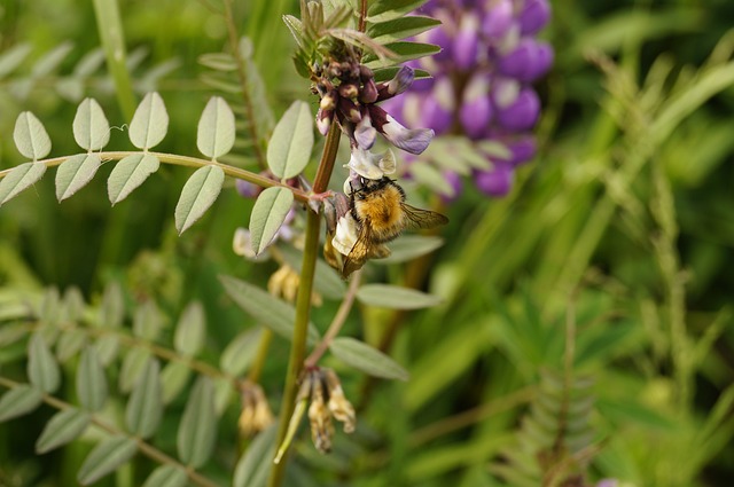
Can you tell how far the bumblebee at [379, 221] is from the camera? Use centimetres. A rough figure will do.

around 23 centimetres

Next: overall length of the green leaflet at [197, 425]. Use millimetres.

around 18 millimetres

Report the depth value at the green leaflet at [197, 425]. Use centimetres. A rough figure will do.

around 27 centimetres

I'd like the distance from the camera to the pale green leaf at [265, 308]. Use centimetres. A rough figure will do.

around 26 centimetres

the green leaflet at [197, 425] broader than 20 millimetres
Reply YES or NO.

NO

